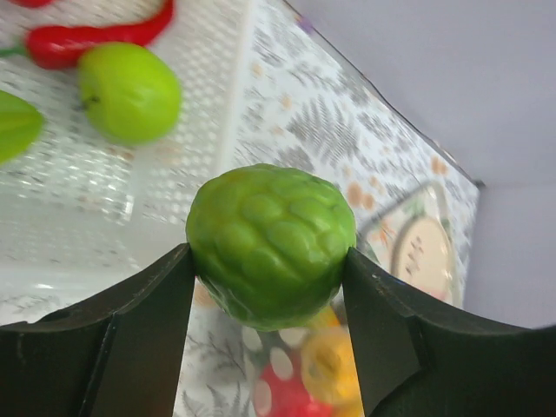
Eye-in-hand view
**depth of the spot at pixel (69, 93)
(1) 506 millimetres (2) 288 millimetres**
(2)

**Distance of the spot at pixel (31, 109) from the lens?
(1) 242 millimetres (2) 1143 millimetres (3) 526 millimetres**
(1)

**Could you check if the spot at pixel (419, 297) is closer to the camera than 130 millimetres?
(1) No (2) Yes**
(2)

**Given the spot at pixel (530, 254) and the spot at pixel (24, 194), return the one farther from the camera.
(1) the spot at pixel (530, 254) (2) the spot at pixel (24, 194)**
(1)

